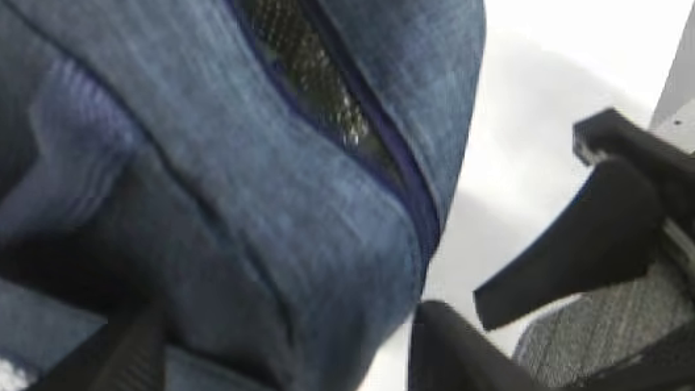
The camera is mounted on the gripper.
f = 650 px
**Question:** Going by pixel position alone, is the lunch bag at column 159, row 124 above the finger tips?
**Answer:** yes

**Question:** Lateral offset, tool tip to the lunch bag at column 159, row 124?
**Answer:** 22 mm left

